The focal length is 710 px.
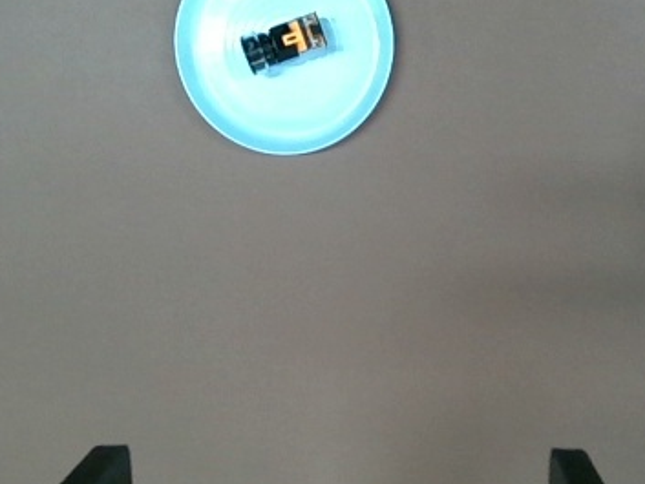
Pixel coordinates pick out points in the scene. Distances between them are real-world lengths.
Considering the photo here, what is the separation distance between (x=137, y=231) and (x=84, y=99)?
126mm

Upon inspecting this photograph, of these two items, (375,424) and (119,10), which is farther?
(375,424)

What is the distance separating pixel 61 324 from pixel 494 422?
42.0cm

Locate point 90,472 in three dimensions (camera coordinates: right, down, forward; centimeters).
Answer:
(-4.4, 4.4, 14.1)

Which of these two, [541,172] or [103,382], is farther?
[103,382]

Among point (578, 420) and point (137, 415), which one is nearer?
point (578, 420)

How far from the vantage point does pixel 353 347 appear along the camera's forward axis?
66.5 cm

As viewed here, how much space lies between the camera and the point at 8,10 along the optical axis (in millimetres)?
635

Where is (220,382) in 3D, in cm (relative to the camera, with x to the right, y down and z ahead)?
(-9.5, 13.3, 68.7)

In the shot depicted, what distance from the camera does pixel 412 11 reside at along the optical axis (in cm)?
59.5

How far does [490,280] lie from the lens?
0.636 m

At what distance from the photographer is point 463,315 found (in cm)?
64.6

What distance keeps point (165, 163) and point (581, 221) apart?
37.7 centimetres

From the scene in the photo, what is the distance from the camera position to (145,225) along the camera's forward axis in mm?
663

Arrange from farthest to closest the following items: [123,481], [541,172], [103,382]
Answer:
[103,382] > [541,172] > [123,481]

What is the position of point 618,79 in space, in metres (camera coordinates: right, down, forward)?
(0.255, -0.140, 0.585)

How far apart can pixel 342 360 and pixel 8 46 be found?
0.410 m

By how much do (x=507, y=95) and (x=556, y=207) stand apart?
0.356ft

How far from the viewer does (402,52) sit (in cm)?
60.3

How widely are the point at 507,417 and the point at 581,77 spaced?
320 millimetres

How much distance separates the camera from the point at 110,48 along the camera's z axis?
0.631m

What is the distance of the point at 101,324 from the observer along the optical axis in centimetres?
68.8

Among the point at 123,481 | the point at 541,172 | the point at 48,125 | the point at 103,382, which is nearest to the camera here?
the point at 123,481
